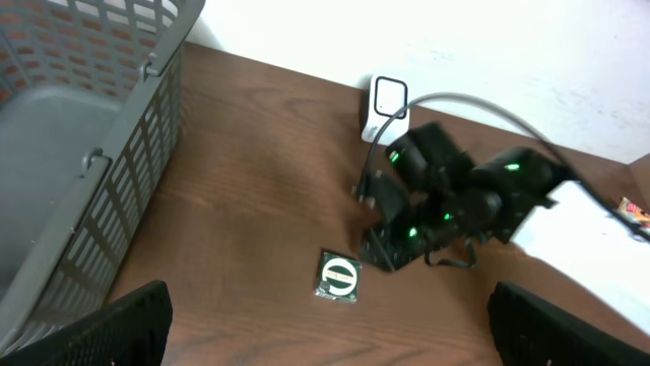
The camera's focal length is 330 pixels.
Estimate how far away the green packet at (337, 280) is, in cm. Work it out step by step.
True span: about 6.4 cm
Endpoints: (334, 299), (342, 258)
Apparent span = sqrt((342 - 334)^2 + (299 - 258)^2) = 42 px
Distance = focal length * true span / apparent span = 330 * 6.4 / 42 = 50.3 cm
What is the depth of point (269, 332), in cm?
46.7
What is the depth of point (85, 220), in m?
0.263
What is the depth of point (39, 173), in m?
0.474
